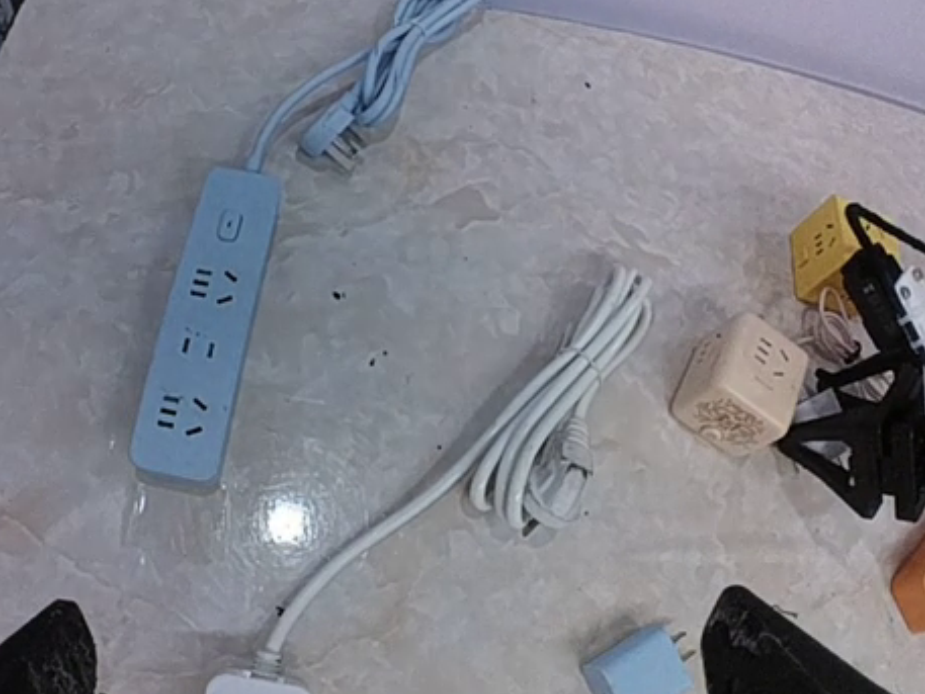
If this image is rotated 90 degrees clockwise, would the tan cube socket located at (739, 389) end up above or below the gripper?
below

Suppose two grippers wait at opposite side edges of the image. Which one, left or right, has the shorter reach to the tan cube socket?
right

